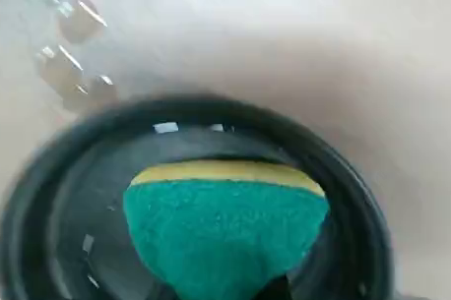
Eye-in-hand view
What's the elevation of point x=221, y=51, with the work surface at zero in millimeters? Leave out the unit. 0
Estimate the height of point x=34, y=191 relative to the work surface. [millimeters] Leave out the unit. 20
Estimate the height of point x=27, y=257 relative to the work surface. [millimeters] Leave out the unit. 20
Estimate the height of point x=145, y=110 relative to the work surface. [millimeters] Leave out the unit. 19
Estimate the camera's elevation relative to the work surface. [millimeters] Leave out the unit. 161
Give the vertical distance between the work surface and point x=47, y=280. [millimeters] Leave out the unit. 15
